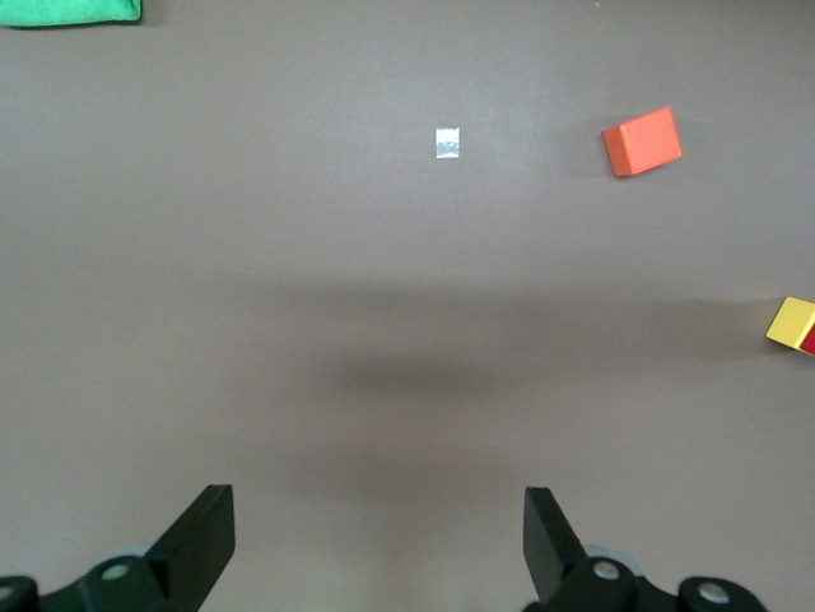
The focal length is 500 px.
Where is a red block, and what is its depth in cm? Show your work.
Position in the image: (643, 143)
Edge pixels: (634, 119), (652, 168)
Span in pixels = sqrt((652 - 634)^2 + (168 - 119)^2) = 52 px
Actual span ≈ 5.0 cm
Depth = focal length * actual span / span in pixels = 500 * 5.0 / 52 = 48.1 cm
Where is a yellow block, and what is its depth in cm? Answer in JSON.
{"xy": [793, 321], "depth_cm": 52.4}
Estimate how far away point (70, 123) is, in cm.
53.1
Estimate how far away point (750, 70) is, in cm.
49.3
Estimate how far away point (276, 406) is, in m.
0.598
